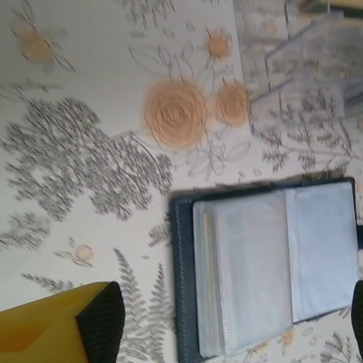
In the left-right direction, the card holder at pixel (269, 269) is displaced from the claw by 2.3 cm to the right.
